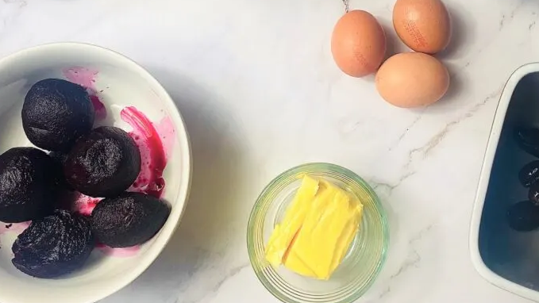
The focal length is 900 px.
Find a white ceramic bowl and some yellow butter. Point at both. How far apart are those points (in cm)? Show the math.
White ceramic bowl: pixel (4, 131), depth ≈ 69.6 cm
Yellow butter: pixel (315, 229), depth ≈ 67.2 cm
Offset in the image plane ≈ 25.1 cm
Depth offset = 69.6 - 67.2 = 2.4 cm
Distance = √(offset in the image plane² + depth offset²) = √(25.1² + 2.4²) = 25.2 cm
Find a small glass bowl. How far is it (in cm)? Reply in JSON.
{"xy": [352, 262], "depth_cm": 69.5}
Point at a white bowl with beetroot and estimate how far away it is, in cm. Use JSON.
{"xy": [50, 172], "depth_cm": 66.6}
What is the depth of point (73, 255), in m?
0.647
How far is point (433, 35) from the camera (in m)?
0.688
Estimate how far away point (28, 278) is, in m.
0.656
